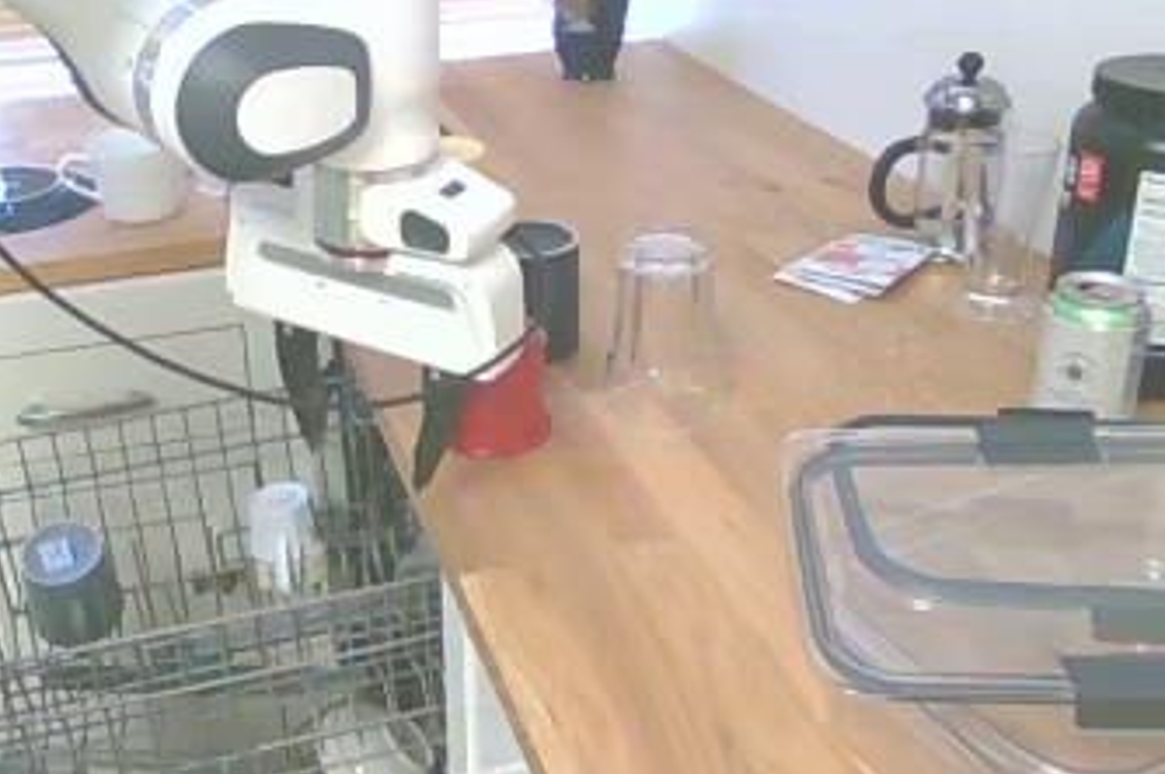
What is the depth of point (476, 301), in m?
0.768
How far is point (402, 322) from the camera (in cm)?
80.9
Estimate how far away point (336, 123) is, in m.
0.713
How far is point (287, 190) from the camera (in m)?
0.839
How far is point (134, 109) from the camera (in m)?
0.726
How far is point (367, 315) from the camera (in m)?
0.822
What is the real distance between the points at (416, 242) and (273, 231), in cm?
11.5
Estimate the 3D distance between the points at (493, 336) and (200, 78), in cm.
22.6
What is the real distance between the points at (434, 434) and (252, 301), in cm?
14.4
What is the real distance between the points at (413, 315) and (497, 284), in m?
0.059
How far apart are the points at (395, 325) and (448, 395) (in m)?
0.057
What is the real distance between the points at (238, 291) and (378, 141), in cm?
17.0
